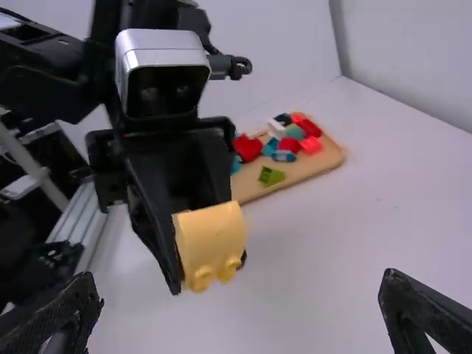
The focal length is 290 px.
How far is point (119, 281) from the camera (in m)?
0.473
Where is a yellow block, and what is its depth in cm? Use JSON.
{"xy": [210, 234], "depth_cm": 13.7}
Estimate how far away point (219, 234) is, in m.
0.138
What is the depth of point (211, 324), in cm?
34.9
